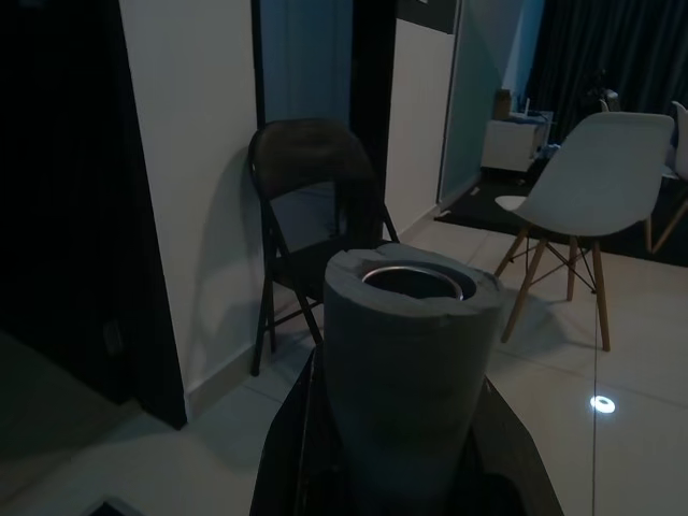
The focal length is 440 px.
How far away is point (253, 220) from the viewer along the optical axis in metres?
1.136

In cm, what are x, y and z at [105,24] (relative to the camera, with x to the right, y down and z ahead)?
(-38.2, -37.1, 71.2)

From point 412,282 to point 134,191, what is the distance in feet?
2.808

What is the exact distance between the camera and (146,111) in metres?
0.803

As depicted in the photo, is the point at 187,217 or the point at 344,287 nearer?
the point at 344,287

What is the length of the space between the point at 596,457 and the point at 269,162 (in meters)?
1.015

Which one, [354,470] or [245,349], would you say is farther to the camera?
[245,349]

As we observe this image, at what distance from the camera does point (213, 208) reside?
3.289 feet

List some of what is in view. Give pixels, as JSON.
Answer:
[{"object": "white dining chair", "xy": [603, 172]}]

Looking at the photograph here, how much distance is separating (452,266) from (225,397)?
121.3 cm

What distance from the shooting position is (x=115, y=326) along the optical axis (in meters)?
1.047

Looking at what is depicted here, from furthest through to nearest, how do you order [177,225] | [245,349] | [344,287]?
[245,349] > [177,225] > [344,287]

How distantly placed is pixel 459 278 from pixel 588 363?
4.893ft

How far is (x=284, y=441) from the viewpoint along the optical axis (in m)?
0.070

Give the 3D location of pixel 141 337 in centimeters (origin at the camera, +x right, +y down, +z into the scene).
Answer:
(-45.6, 19.6, 100.3)

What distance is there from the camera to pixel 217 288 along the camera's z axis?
3.528 ft

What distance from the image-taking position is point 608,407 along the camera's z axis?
1.150 m

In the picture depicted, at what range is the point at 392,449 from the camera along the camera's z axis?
2.53 inches
